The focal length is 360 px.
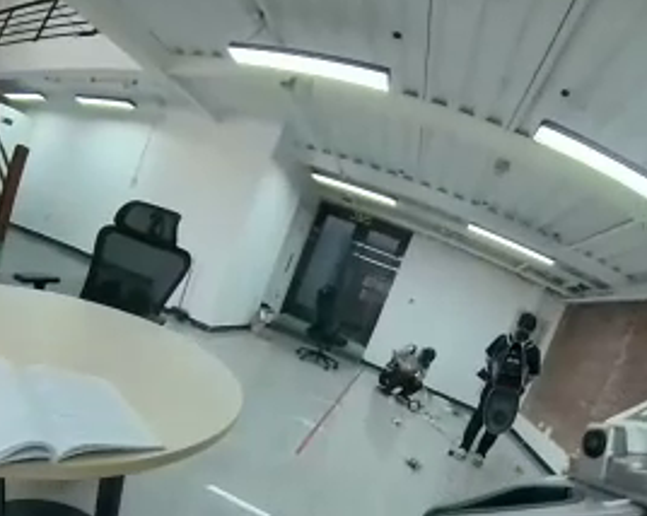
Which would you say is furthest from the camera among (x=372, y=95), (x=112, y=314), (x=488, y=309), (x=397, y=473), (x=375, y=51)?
(x=488, y=309)

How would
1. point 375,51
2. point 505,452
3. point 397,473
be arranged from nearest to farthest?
point 397,473, point 375,51, point 505,452

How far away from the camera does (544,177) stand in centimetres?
343.2

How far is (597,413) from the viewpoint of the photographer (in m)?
3.484

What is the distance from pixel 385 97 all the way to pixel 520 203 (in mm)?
2167

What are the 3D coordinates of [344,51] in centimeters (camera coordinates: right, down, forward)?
(16.2, -170.6, 300.2)

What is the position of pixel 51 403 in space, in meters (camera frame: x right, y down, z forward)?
(-0.435, 0.203, 0.465)

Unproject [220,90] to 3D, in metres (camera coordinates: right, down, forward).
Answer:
(-1.225, -2.103, 4.498)

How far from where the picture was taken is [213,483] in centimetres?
149.0

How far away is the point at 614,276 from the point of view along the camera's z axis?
4372 mm

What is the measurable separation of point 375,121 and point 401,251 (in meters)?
2.116

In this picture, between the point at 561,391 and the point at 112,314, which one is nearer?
the point at 112,314

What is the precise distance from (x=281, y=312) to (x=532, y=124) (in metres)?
4.180

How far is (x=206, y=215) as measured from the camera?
492.0 centimetres

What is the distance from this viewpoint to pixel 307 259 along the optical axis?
573.7cm

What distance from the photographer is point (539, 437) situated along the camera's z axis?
4.264 m

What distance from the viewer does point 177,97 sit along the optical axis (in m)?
5.104

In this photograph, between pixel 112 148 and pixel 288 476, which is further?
pixel 112 148

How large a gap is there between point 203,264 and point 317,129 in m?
2.251

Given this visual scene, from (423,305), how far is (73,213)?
18.499ft

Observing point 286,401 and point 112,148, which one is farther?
point 112,148

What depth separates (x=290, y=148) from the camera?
5.281 meters

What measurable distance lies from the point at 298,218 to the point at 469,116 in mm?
3211
